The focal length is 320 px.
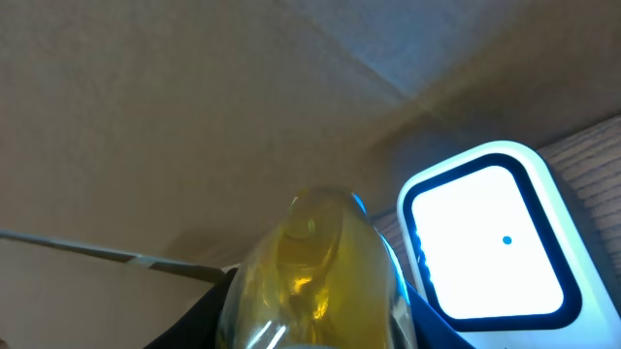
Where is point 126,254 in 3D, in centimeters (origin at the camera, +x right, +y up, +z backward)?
(-35.5, -15.2, -60.1)

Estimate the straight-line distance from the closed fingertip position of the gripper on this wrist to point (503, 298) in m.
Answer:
0.118

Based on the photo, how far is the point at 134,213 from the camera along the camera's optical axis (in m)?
0.391

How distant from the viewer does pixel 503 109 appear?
8.20 inches

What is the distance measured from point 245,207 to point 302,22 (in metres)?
0.237

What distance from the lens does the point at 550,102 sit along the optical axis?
20.2 centimetres

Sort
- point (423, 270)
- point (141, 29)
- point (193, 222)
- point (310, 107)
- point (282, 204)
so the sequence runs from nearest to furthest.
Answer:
point (141, 29), point (423, 270), point (310, 107), point (282, 204), point (193, 222)

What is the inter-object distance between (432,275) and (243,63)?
0.168 m

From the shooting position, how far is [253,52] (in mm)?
178

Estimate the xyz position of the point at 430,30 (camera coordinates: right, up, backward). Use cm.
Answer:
(6.2, 7.5, -16.3)

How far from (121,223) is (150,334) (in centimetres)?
39.4

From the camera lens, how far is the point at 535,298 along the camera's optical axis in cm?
14.6

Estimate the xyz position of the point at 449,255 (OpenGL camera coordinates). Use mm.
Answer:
(79, -46, -179)

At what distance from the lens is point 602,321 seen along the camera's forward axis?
0.423 feet

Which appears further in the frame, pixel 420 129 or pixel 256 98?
pixel 420 129

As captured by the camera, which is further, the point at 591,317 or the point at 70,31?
the point at 70,31

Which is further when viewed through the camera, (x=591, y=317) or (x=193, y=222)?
(x=193, y=222)

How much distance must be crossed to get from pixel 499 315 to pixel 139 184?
1.049 feet

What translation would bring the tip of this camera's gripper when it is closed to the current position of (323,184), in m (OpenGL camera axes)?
(0.013, 0.025, -0.207)

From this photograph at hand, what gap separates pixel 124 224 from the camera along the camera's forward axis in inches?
16.96

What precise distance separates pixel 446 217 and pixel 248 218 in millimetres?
254

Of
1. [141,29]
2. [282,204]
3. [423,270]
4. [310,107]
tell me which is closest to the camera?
[141,29]

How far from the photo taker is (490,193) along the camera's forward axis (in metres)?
0.166

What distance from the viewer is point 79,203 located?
36.9cm

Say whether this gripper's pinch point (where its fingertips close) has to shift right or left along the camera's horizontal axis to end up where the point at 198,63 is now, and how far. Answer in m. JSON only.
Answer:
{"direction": "left", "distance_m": 0.066}

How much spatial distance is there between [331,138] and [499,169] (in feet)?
0.384

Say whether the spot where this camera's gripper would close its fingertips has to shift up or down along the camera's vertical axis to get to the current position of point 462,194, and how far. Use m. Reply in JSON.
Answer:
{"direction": "up", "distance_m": 0.023}
